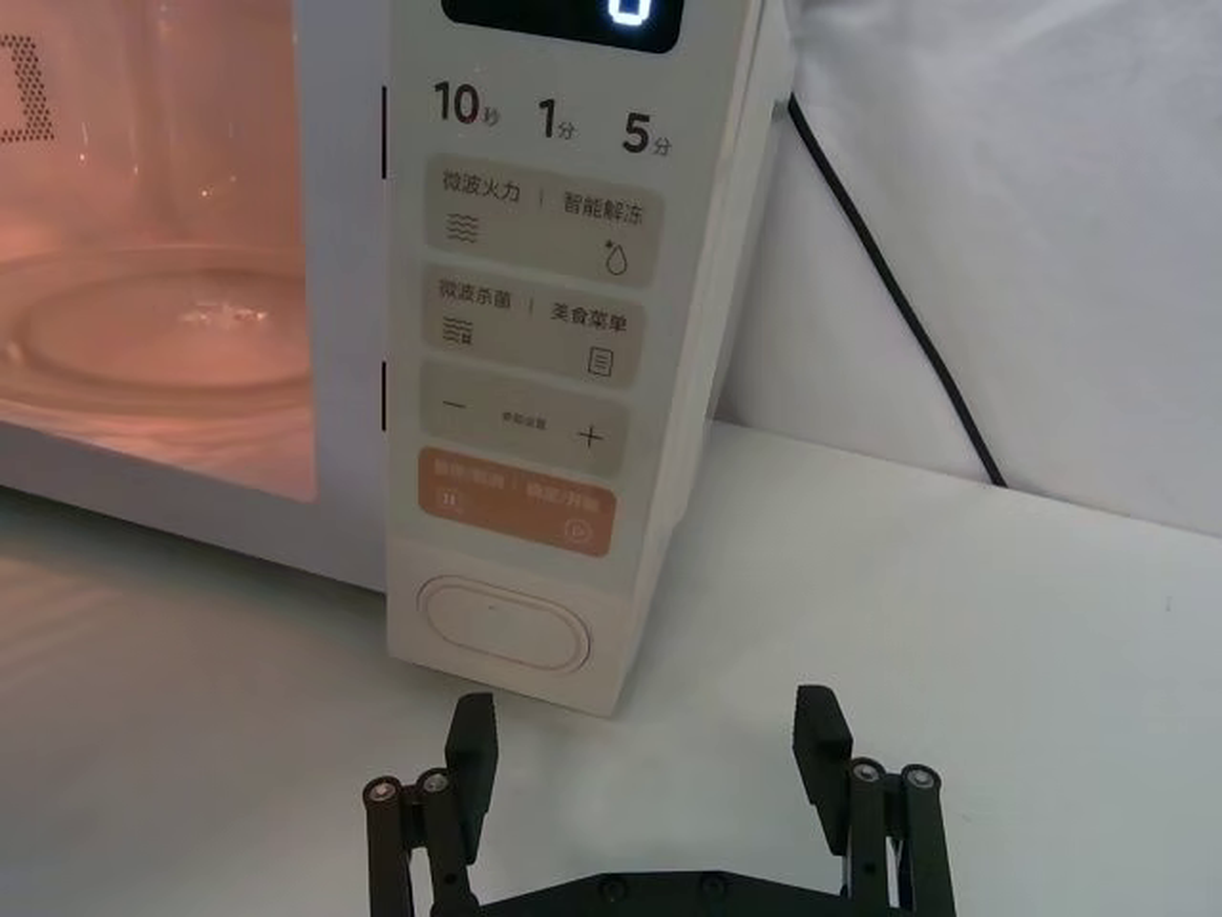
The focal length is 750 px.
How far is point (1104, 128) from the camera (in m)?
0.379
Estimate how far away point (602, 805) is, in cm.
23.7
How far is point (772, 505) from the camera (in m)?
0.424
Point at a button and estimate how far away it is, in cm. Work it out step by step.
Location: (485, 619)
Edge pixels: (419, 602), (589, 647)
Size in pixels = √((589 − 419)² + (647 − 602)²) = 176 px
True size ≈ 5.7 cm
Distance = focal length × true size ÷ size in pixels = 750 × 5.7 ÷ 176 = 24.3 cm
